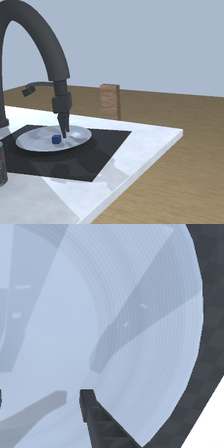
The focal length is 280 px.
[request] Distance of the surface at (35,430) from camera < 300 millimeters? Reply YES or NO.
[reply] YES
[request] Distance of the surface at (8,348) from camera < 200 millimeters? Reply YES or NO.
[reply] YES
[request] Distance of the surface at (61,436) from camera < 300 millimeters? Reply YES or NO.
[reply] YES
